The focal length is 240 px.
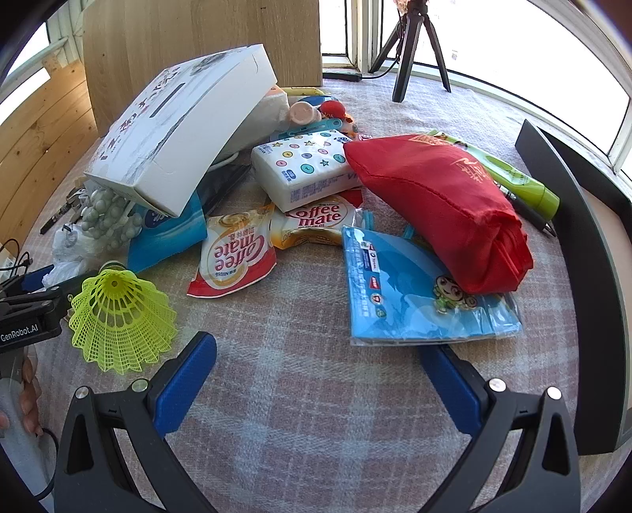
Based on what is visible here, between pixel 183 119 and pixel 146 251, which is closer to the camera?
pixel 183 119

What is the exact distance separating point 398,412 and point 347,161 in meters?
0.145

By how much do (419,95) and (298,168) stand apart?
30.4cm

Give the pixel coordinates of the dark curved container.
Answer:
(592, 245)

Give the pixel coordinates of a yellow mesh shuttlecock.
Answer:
(119, 320)

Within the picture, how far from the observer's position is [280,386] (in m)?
0.105

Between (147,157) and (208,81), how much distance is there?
5.6cm

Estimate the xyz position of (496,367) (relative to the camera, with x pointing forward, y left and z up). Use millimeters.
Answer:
(98, -99, -58)

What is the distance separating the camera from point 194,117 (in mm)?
95

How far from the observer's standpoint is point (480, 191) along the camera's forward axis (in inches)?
3.18

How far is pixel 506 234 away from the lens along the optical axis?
2.95 inches

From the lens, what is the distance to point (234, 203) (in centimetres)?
16.7

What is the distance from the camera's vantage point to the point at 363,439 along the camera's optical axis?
8.8 cm

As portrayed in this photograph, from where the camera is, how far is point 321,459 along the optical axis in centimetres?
8.4

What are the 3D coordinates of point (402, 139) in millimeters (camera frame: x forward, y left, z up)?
(133, -54, 78)

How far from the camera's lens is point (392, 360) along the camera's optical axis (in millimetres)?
108

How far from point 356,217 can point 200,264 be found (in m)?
0.100

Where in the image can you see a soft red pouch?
(442, 209)

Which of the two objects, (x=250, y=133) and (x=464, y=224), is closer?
(x=464, y=224)

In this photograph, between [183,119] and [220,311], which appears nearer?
[183,119]
